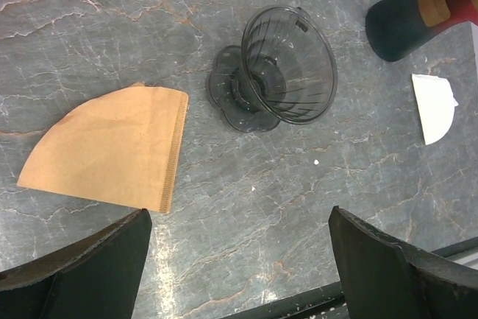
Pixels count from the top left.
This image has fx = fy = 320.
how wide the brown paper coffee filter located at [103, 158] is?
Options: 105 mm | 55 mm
105 mm
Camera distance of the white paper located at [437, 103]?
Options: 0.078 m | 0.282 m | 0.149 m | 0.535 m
0.535 m
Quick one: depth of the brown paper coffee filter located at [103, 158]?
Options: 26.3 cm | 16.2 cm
26.3 cm
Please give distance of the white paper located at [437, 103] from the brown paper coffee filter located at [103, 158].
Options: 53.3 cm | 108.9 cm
53.3 cm
